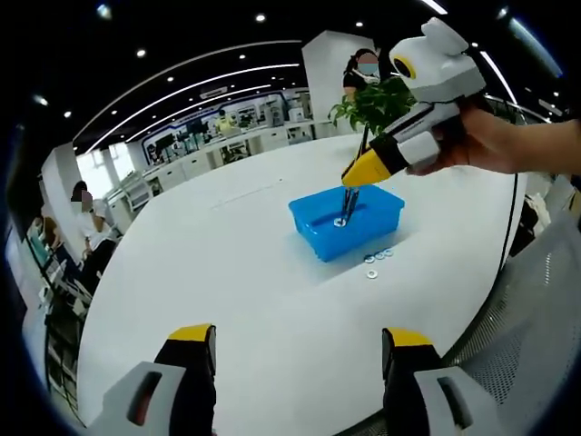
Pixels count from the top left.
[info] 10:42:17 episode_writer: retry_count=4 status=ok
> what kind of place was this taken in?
an indoor lab or office space
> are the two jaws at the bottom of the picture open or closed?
open, spread wide apart
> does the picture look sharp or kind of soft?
a bit soft, with fisheye distortion
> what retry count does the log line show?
4
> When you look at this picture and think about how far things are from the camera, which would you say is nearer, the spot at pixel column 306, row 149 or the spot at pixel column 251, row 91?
spot at pixel column 306, row 149
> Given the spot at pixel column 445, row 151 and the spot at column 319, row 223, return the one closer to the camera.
spot at pixel column 445, row 151
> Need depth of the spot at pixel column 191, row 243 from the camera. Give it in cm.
38.5
